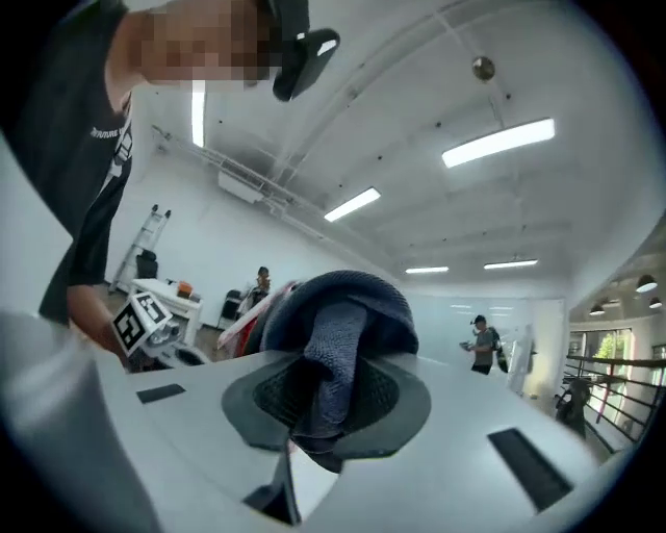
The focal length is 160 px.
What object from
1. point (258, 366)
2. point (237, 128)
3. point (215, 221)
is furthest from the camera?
point (215, 221)

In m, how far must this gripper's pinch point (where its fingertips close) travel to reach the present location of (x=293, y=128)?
2.898

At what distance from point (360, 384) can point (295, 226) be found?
4050 mm

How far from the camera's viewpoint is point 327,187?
130.51 inches

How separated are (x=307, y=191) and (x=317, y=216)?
0.650m

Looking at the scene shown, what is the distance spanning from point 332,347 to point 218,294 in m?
3.678

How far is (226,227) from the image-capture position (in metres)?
3.014

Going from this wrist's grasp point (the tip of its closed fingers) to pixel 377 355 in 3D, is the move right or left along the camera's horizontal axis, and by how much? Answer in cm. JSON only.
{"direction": "right", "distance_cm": 3.4}

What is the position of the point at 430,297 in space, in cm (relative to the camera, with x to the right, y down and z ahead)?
(323.9, 107.7, 453.9)

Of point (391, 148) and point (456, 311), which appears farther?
point (456, 311)

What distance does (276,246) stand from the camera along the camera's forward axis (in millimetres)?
3614

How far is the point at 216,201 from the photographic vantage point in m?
2.890

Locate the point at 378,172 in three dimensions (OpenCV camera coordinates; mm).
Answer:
(882, -1685, 2586)

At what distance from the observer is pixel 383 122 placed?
170.4cm

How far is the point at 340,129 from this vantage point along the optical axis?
197.1 cm

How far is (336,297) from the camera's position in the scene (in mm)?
96

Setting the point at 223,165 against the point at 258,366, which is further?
the point at 223,165

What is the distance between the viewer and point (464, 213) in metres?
2.696

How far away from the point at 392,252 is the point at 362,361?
220.16 inches

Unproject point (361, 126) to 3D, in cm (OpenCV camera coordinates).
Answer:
(46.0, -201.5, 184.9)

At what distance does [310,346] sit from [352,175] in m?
3.297

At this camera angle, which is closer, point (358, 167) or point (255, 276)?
point (358, 167)

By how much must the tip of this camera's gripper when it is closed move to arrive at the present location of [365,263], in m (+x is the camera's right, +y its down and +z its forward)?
(1.108, -0.056, 4.692)

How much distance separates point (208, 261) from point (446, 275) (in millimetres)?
6442

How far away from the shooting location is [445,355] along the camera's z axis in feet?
11.074

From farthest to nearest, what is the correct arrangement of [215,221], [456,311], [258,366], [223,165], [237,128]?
[456,311]
[215,221]
[223,165]
[237,128]
[258,366]

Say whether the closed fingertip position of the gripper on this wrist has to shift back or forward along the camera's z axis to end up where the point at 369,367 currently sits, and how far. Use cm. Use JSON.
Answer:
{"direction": "back", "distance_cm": 3.3}
